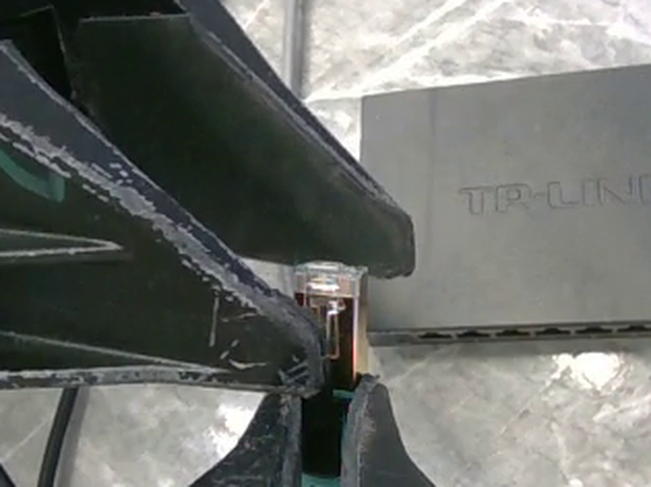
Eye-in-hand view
[request] Is it the spot at (503,368) or the spot at (73,211) that's closer to the camera? Reply in plain English.
[reply] In this photo, of the spot at (503,368) and the spot at (73,211), the one closer to the camera is the spot at (73,211).
[request] Are the camera and the spot at (513,424) separated by more than 70 cm?
[reply] No.
[request] How far into the scene is the spot at (397,316), counting from the camera? Reply in plain English.
[reply] The spot at (397,316) sits 30.1 cm from the camera.
[request] Estimate depth: the spot at (453,335). Reply in plain English.
[reply] Relative to the camera, the spot at (453,335) sits at a depth of 29.9 cm.
[request] what is distance of the spot at (302,314) to the camera
Reply in plain English.
[reply] The spot at (302,314) sits 13.2 cm from the camera.
